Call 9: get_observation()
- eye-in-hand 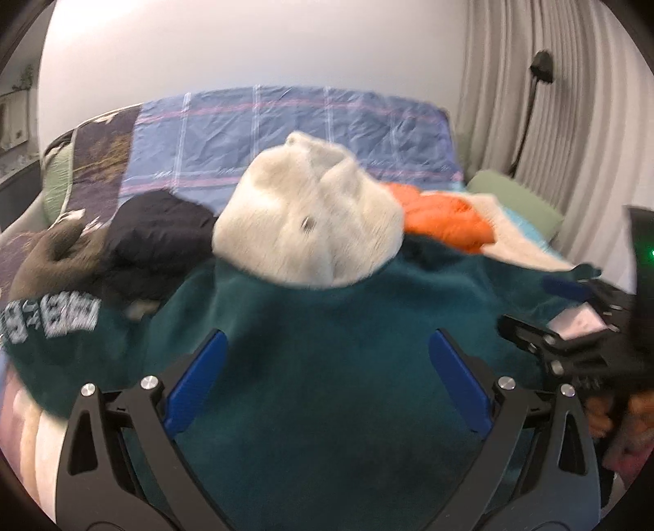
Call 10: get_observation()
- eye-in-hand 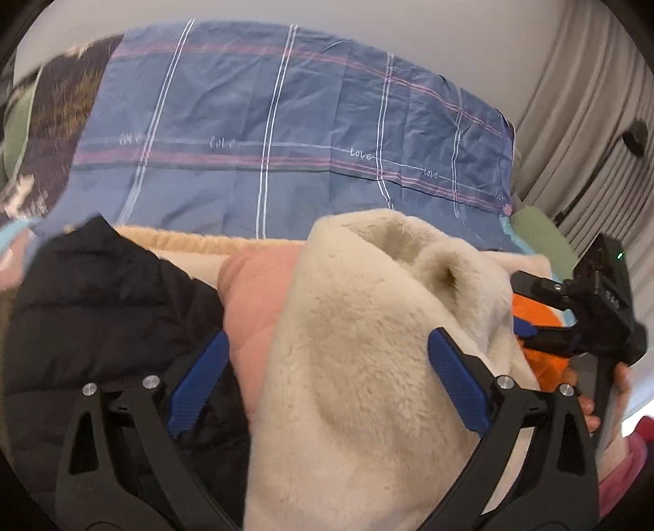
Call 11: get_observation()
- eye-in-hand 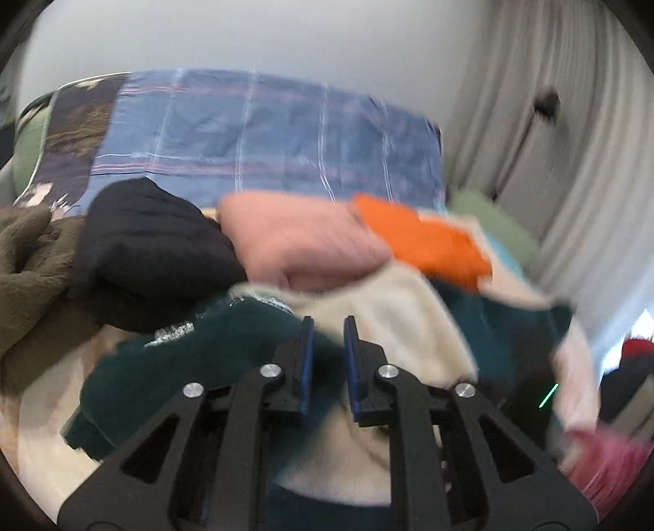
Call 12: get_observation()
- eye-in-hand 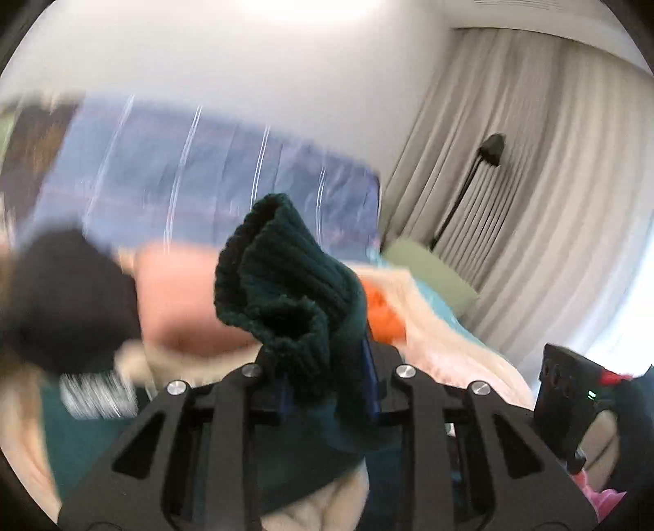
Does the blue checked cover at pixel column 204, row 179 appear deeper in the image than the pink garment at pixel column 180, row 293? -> Yes
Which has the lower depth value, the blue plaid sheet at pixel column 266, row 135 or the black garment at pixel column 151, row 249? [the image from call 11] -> black garment
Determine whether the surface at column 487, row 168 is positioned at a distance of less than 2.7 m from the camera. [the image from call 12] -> Yes
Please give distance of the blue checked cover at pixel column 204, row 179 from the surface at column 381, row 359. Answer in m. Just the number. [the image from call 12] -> 0.928
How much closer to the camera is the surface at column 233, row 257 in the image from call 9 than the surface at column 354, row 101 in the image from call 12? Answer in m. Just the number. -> 0.940
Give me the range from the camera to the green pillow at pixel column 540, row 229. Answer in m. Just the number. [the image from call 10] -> 0.806
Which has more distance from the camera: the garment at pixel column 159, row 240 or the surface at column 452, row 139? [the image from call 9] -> surface at column 452, row 139
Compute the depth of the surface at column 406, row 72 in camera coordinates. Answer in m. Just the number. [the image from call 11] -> 1.065
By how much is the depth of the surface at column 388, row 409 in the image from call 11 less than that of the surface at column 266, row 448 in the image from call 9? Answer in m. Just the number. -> 0.102
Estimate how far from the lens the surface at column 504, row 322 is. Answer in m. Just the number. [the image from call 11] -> 0.350
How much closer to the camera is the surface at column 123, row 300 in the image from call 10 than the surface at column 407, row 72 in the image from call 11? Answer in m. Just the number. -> 0.909
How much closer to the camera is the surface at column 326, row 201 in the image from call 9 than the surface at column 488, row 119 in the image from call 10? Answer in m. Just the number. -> 0.419
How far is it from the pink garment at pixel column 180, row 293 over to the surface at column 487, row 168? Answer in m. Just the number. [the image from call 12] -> 1.420
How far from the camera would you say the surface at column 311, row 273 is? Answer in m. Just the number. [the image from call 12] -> 0.091
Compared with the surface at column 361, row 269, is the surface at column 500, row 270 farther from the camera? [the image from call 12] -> Yes
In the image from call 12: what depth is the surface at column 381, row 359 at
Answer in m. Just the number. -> 0.088
